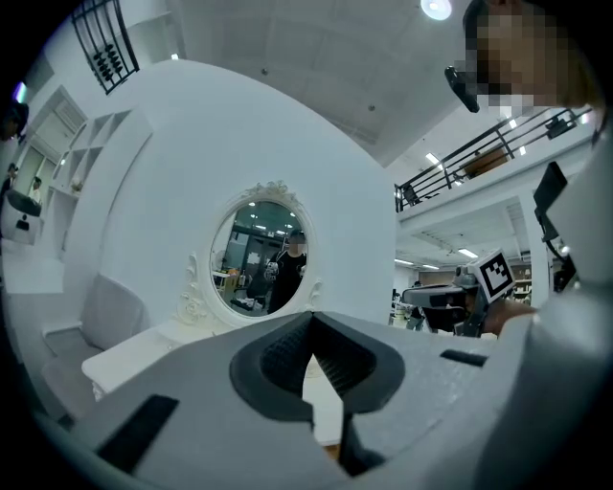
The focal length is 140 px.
Operator: Give me the depth of the spot at pixel (354, 281).
1: 0.377 metres 2: 0.761 metres
Robot: 2: 0.761 metres
Operator: How far off is the spot at pixel (191, 275) from whoever took this picture?
1: 0.741 metres 2: 0.522 metres
Robot: 2: 0.522 metres
Operator: Compared with the spot at pixel (426, 185), is the spot at pixel (262, 198) farther from the camera?
1: Yes 2: No
Robot: 2: No
Operator: How far from the camera would you say the spot at pixel (280, 267) is?
1: 0.674 metres 2: 6.501 metres 3: 1.434 metres 4: 3.054 metres
Robot: 1: 0.674 metres
